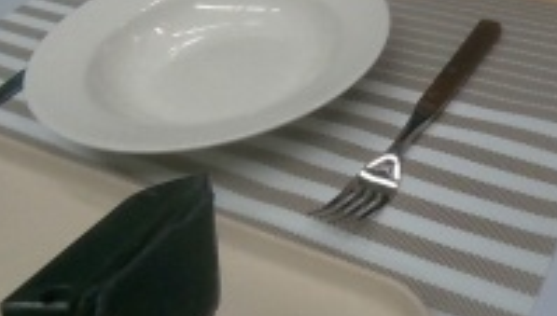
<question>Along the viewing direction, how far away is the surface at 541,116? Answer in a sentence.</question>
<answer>The photo places the surface at 541,116 at a depth of 31.9 cm.</answer>
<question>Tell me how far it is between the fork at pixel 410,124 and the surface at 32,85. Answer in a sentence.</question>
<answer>The surface at 32,85 lies at a distance from the fork at pixel 410,124 of about 21.0 cm.</answer>
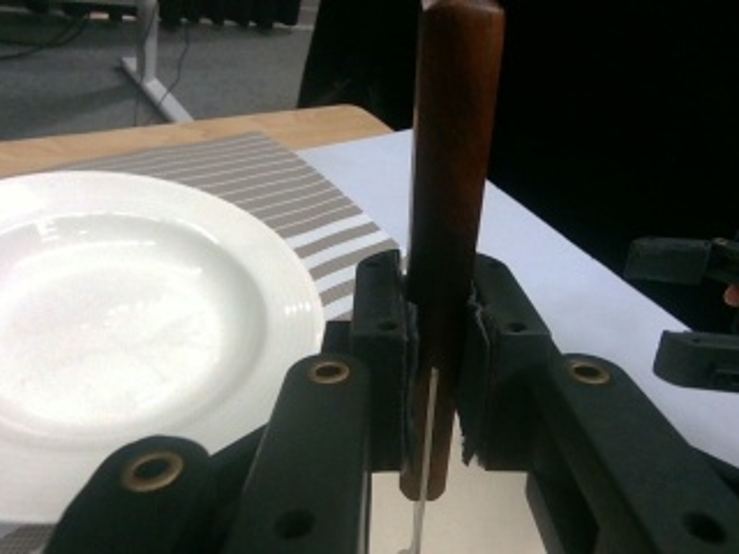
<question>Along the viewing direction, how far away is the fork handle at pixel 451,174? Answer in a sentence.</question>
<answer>The photo places the fork handle at pixel 451,174 at a depth of 8.0 cm.</answer>
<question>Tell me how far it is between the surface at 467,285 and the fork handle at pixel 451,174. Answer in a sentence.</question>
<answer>The fork handle at pixel 451,174 lies at a distance from the surface at 467,285 of about 2.0 cm.</answer>
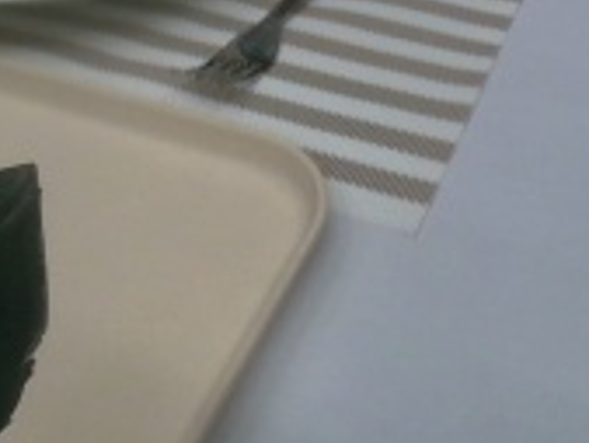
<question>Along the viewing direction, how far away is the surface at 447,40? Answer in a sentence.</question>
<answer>The photo places the surface at 447,40 at a depth of 31.8 cm.</answer>
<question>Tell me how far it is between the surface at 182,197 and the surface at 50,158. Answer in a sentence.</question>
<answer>The surface at 50,158 lies at a distance from the surface at 182,197 of about 5.5 cm.</answer>
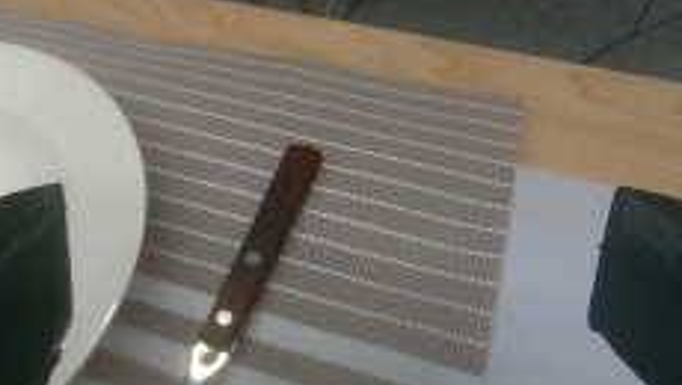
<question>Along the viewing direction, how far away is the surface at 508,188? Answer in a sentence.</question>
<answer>The photo places the surface at 508,188 at a depth of 28.3 cm.</answer>
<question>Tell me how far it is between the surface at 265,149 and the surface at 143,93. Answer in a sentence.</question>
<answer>The surface at 143,93 lies at a distance from the surface at 265,149 of about 7.3 cm.</answer>
